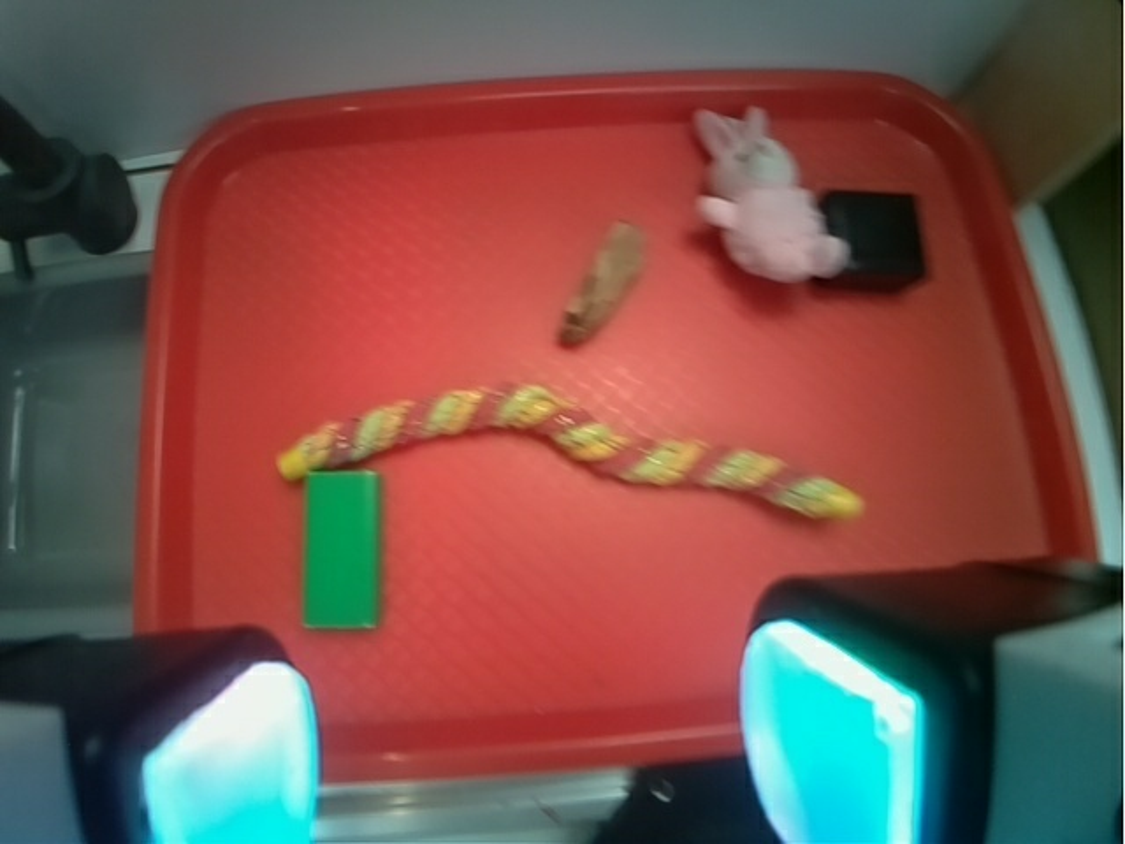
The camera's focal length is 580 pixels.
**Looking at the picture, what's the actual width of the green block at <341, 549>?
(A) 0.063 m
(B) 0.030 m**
B

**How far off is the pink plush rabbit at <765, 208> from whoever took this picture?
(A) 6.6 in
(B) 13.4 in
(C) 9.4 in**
C

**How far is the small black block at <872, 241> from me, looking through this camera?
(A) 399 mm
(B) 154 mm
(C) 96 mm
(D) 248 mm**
D

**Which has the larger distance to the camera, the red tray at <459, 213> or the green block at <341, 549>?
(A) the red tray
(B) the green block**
A

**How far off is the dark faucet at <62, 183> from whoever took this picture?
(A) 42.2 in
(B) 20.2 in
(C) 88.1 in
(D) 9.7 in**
D

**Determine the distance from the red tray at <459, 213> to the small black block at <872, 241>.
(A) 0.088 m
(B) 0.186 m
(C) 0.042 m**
B

